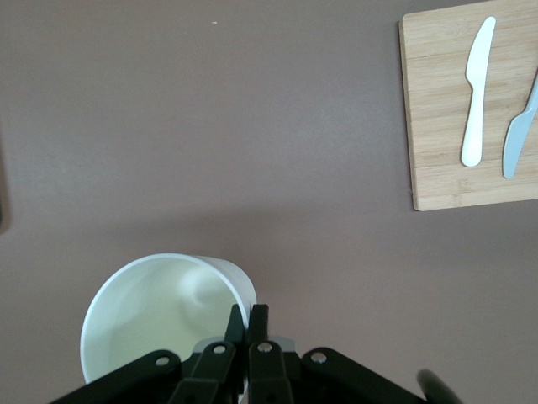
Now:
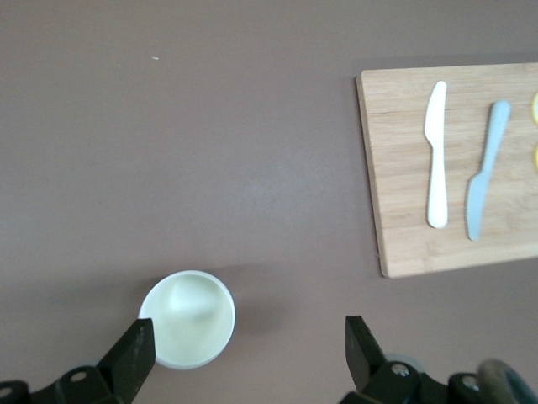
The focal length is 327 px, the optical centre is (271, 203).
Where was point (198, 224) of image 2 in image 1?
[255, 165]
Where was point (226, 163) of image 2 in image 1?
[276, 113]
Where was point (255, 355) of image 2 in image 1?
[301, 269]
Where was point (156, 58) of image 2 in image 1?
[215, 22]
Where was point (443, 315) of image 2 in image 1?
[471, 245]
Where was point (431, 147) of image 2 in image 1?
[472, 88]
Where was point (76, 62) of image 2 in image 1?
[152, 33]
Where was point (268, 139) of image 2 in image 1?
[312, 89]
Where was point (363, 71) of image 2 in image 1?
[405, 16]
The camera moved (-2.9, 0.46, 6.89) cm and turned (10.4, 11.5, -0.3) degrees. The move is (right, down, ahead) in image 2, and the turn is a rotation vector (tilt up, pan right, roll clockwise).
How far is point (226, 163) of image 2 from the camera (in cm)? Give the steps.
In image 1: (276, 113)
Lens distortion: small
With the camera's turn undone = (276, 113) rotated by (-10.4, -11.5, 0.3) degrees = (211, 174)
Parallax in x = 211 - 226 = -15 px
Pixels from centre = 211 - 271 = -60 px
Depth = (focal length * move right - pixels from centre * move ahead) / parallax = (327 * (-2.9) - (-60) * 6.89) / (-15) = (-948.3 - (-413.4)) / (-15) = -534.9 / (-15) = 35.7 cm
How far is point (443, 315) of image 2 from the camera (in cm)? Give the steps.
In image 1: (471, 245)
Lens distortion: small
With the camera's turn undone = (471, 245) rotated by (-10.4, -11.5, 0.3) degrees = (395, 301)
Parallax in x = 395 - 443 = -48 px
Pixels from centre = 395 - 271 = 124 px
Depth = (focal length * move right - pixels from centre * move ahead) / parallax = (327 * (-2.9) - 124 * 6.89) / (-48) = (-948.3 - 854.36) / (-48) = -1802.66 / (-48) = 37.6 cm
